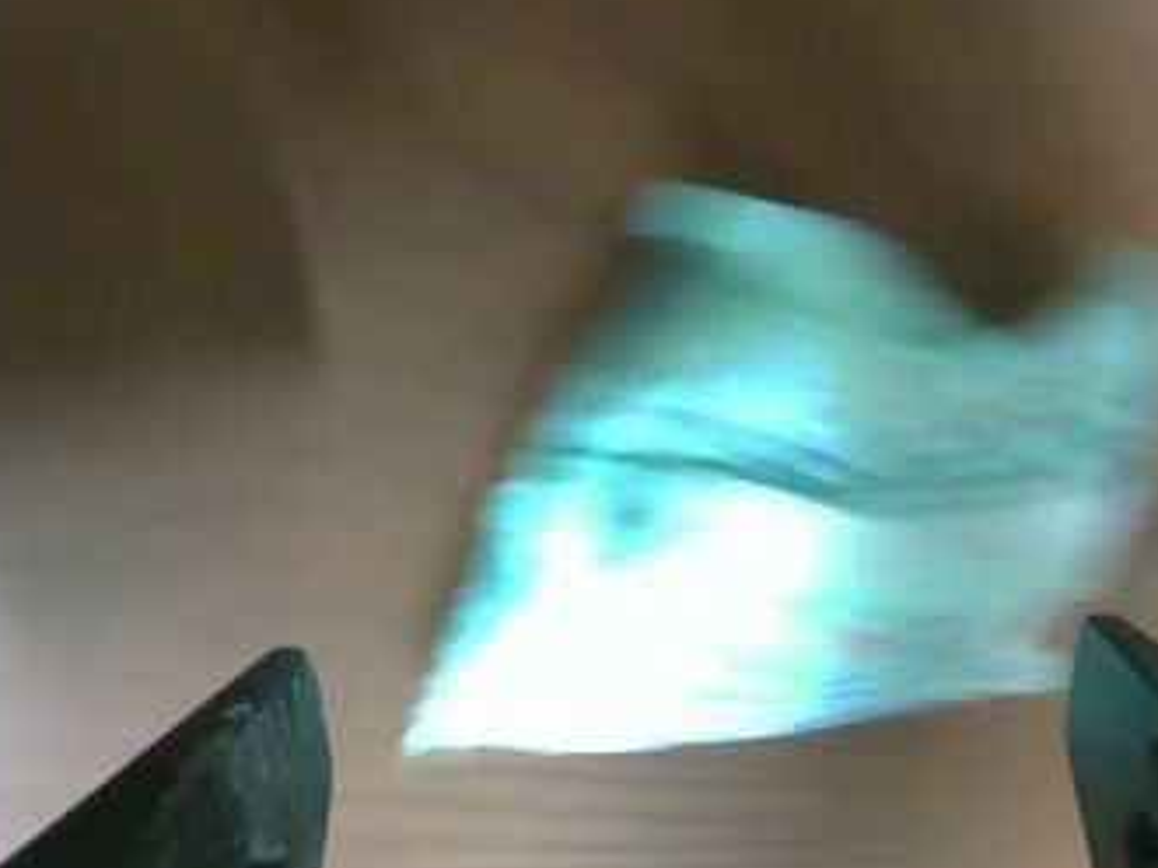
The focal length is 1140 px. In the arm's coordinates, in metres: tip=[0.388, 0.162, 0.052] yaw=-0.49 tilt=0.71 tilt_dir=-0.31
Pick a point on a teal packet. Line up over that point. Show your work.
Teal packet: pixel (816, 498)
Where the gripper would land: (357, 487)
Gap right in the picture ≈ 0.082 m
Gap up in the picture ≈ -0.028 m
Picture right, in the arm's axes = (cos(yaw), sin(yaw)) = (cos(-0.49), sin(-0.49)) = (0.882, -0.471)
Picture up, in the arm's axes = (-sin(yaw), cos(yaw)) = (0.471, 0.882)
Move = gap right · picture right + gap up · picture up = 0.082 · (0.882, -0.471) + (-0.028) · (0.471, 0.882) = (0.059, -0.063) m
Target = tip + move = (0.388, 0.162) + (0.059, -0.063) = (0.447, 0.099) m
Distance to move = √(0.059² + (-0.063)²) = 0.086 m
Already lined up (within 0.02 m)? 0.086 ≥ 0.02, so no
